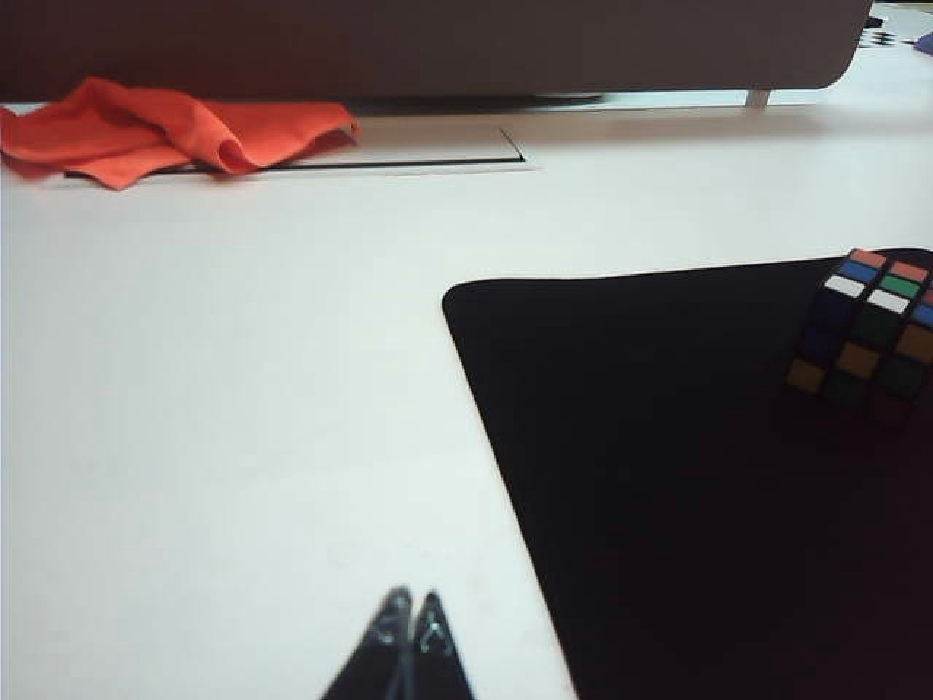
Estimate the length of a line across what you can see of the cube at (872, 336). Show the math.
Actual span: about 7.8 cm
Edges: (848, 409), (897, 261)
Span in pixels = sqrt((897 - 848)^2 + (409 - 261)^2) = 156 px
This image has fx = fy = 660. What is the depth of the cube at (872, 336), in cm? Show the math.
Distance from the camera = focal length * actual span / span in pixels = 660 * 7.8 / 156 = 33.0 cm
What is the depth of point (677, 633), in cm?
23.1
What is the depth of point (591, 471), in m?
0.292
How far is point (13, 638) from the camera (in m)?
0.222
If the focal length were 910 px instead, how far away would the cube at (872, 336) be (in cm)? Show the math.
Distance from the camera = focal length * actual span / span in pixels = 910 * 7.8 / 156 = 45.5 cm
